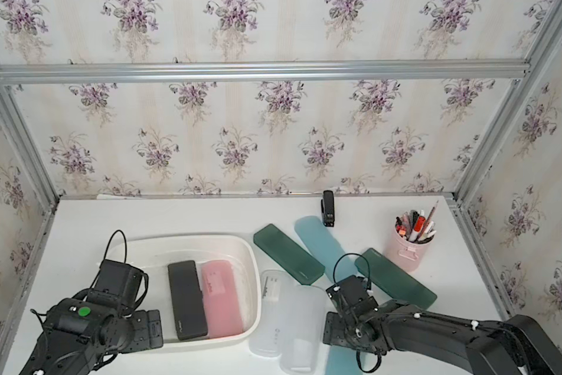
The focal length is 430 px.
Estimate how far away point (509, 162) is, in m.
1.09
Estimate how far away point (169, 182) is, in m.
1.23
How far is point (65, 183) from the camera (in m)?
1.22
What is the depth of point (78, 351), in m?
0.51
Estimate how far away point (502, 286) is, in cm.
110.4
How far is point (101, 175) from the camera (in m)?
1.20
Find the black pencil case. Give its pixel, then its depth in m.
(189, 315), 0.964 m
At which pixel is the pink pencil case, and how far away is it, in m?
(222, 306), 1.004 m
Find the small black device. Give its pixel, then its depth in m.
(328, 205), 1.169 m
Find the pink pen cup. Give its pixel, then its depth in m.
(413, 232), 1.016 m
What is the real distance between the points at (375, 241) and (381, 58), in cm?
44.7
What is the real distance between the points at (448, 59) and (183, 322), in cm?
84.1
